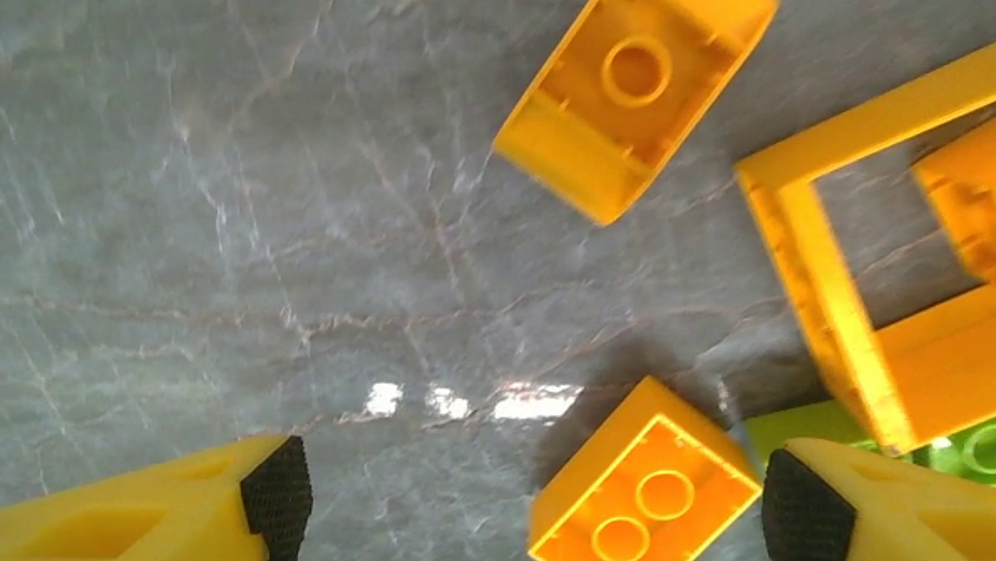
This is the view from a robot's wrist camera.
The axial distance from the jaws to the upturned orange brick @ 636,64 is 6.5 cm.
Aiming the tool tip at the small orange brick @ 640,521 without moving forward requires 2.5 cm to the right and 5.7 cm down.
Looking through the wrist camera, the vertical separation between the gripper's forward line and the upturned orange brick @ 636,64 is 4.3 cm up.
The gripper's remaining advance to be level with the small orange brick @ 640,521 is 3.9 cm.
